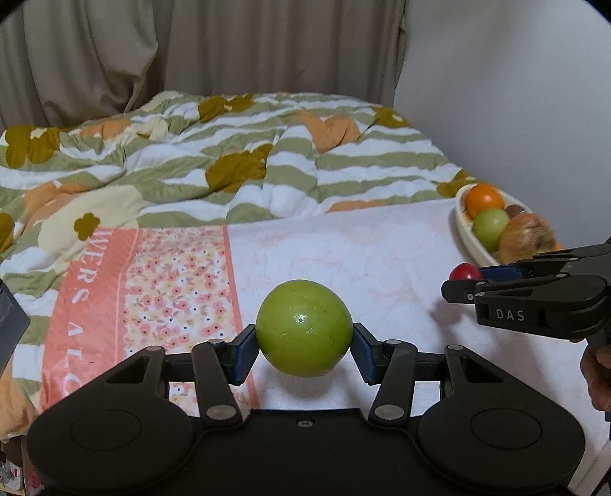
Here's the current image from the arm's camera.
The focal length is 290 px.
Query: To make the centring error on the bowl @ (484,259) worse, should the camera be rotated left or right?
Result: left
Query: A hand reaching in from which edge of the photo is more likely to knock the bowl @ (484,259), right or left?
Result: right
